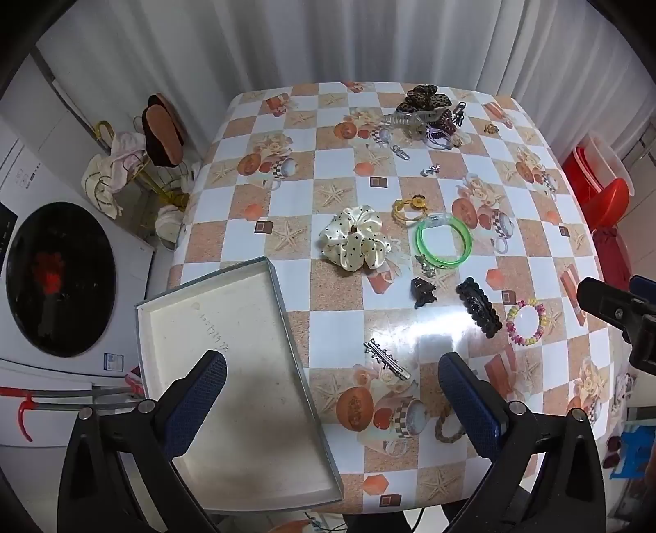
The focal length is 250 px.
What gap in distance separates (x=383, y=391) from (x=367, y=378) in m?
0.025

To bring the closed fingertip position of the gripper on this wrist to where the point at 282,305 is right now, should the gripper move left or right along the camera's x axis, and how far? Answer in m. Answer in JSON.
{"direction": "left", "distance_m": 0.054}

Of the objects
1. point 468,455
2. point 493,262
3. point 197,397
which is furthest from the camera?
point 493,262

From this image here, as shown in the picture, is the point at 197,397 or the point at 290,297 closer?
the point at 197,397

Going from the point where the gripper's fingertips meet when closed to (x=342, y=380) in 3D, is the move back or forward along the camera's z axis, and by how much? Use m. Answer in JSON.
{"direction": "forward", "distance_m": 0.138}

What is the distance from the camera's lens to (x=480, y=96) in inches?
16.52

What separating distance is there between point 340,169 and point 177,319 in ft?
1.057

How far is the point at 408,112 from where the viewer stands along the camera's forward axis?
0.358 m

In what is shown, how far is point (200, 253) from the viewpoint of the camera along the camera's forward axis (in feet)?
1.079

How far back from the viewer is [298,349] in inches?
11.13

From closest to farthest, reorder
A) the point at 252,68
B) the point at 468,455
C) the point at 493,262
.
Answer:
the point at 468,455, the point at 493,262, the point at 252,68

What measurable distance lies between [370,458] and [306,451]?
2.93 inches

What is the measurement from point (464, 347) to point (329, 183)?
289mm

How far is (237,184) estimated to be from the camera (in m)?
0.365

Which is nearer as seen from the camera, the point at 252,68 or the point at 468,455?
the point at 468,455

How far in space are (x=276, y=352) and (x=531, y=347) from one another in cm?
33.5

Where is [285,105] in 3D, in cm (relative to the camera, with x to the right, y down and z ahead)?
(-9.4, -36.6, 43.3)

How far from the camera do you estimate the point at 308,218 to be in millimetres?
336

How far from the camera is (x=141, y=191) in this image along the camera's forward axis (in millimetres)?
1040

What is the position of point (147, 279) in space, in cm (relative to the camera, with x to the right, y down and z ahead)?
(-83.1, -0.3, 92.8)

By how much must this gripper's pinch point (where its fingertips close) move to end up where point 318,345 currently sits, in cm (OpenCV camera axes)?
(-1.4, 4.1, 15.2)

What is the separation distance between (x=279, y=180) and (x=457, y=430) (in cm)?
42.3

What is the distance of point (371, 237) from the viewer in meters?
0.292

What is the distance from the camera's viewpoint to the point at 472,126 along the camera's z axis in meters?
0.387

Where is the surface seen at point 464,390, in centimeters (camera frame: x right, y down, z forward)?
(4.8, 4.0, 7.6)

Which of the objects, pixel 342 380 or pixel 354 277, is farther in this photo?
pixel 354 277

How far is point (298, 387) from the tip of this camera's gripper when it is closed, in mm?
163
